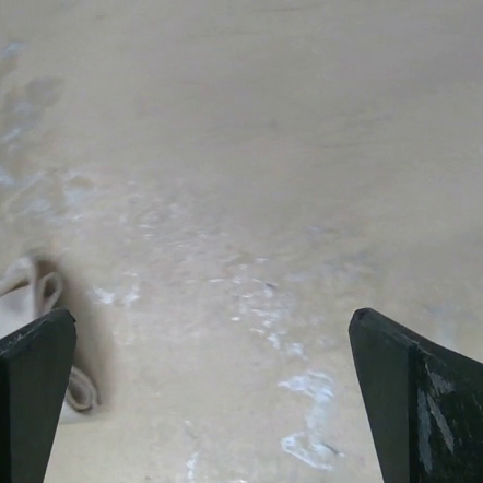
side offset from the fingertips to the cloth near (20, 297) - 13.6 cm left
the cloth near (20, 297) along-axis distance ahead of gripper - 10.9 cm
